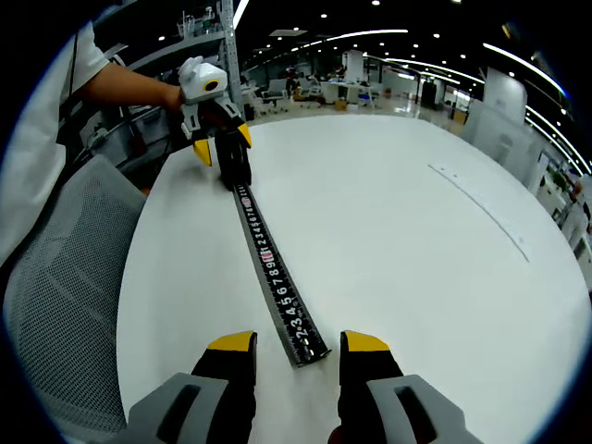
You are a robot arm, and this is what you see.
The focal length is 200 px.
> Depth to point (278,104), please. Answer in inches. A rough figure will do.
161 inches
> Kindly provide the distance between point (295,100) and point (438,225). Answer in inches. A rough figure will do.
210 inches
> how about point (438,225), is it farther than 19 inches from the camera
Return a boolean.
False
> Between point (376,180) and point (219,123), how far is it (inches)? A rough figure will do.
12 inches
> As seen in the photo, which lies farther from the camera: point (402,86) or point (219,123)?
Point (402,86)
